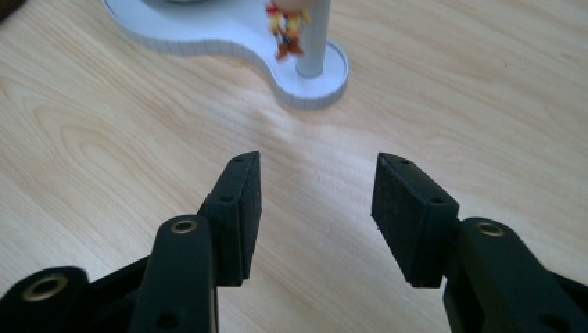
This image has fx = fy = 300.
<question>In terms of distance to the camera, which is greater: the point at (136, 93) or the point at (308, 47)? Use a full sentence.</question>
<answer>Between the point at (136, 93) and the point at (308, 47), the object deeper in the scene is the point at (136, 93).</answer>
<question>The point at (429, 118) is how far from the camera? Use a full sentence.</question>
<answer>The camera's distance to the point at (429, 118) comes out to 8.8 inches.</answer>
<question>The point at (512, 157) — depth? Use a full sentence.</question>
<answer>In camera coordinates, the point at (512, 157) has a depth of 8.3 inches.</answer>
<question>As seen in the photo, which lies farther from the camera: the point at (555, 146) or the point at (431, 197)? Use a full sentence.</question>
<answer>Of the point at (555, 146) and the point at (431, 197), the one with the larger depth is the point at (555, 146).</answer>
